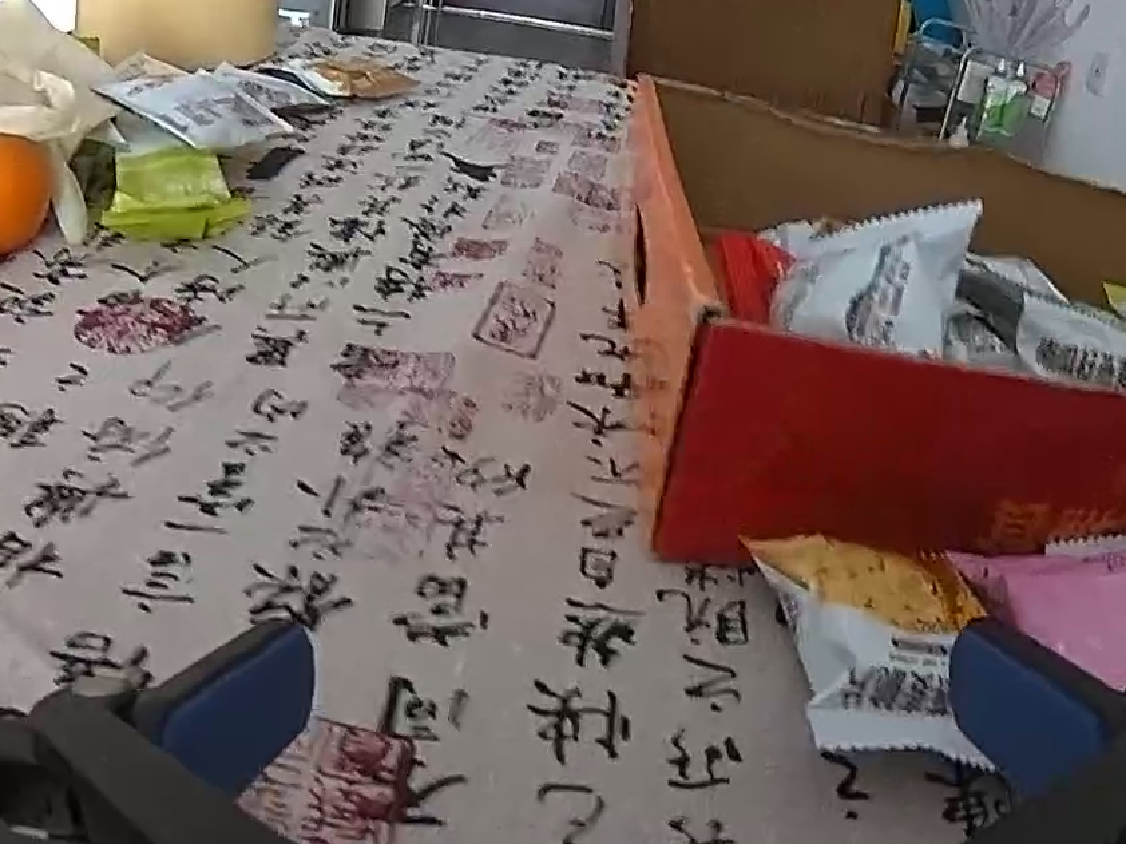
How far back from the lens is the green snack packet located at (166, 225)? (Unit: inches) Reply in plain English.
The camera's distance to the green snack packet located at (166, 225) comes out to 13.6 inches.
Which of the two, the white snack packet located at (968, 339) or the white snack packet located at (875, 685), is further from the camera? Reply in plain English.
Of the white snack packet located at (968, 339) and the white snack packet located at (875, 685), the more distant from the viewpoint is the white snack packet located at (968, 339).
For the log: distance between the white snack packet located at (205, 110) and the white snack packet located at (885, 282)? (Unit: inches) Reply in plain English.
The distance of the white snack packet located at (205, 110) from the white snack packet located at (885, 282) is about 11.8 inches.
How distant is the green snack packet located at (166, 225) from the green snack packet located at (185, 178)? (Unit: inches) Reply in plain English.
The 3D distance between the green snack packet located at (185, 178) and the green snack packet located at (166, 225) comes to 1.2 inches.
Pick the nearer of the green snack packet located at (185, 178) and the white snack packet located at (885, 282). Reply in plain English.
Looking at the green snack packet located at (185, 178) and the white snack packet located at (885, 282), the camera sits closer to the white snack packet.
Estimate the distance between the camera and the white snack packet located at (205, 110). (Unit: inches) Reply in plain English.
The white snack packet located at (205, 110) appears at a camera distance of 15.4 inches.
